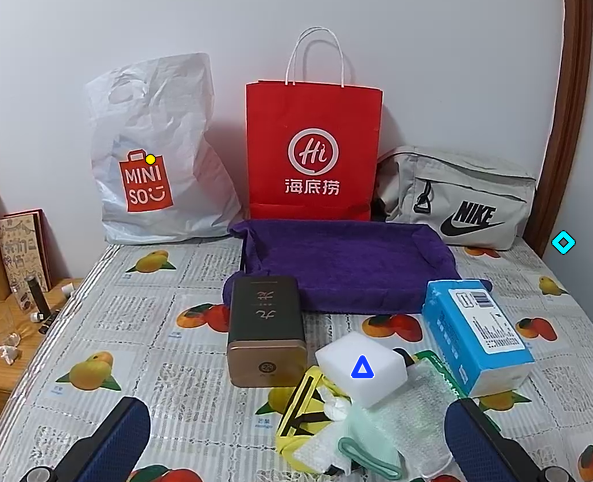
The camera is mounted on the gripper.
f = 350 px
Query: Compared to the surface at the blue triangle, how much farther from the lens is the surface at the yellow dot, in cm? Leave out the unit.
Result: 22.7
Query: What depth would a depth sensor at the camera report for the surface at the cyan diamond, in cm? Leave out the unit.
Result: 71.2
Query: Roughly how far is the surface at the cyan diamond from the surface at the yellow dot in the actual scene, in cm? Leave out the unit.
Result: 92.7
